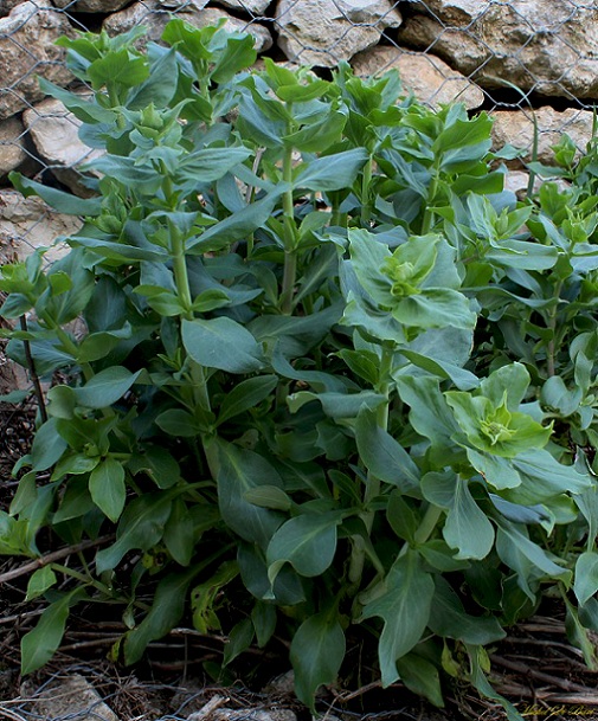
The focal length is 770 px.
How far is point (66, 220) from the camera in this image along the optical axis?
5.73 ft

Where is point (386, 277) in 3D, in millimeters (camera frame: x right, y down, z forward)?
(74, -70, 645)

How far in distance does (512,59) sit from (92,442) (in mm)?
1698

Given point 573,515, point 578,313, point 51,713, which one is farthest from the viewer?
point 578,313

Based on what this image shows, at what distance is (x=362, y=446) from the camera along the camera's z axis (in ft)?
2.24

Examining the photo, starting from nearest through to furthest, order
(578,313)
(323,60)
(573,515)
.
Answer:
(573,515)
(578,313)
(323,60)

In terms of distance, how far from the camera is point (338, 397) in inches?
28.1

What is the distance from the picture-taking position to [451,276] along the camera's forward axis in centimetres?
67

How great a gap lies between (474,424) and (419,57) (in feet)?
5.25

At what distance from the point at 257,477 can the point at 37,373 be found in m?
0.27

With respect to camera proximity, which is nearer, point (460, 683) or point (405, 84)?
point (460, 683)

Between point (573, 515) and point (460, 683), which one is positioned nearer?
point (573, 515)

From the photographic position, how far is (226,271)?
0.85m

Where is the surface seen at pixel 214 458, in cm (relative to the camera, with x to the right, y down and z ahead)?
(-9, 11, 84)

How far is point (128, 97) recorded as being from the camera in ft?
2.80

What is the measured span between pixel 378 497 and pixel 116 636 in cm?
40

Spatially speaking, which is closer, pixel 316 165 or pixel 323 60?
pixel 316 165

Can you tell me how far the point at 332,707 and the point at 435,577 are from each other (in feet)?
0.61

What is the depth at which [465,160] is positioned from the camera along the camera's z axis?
3.00 feet

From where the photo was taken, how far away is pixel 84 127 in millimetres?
928

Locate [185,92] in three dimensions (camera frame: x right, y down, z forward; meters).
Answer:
(-0.13, -0.31, 0.89)

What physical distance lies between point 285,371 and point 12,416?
60cm

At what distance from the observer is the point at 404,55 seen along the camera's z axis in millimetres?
1940
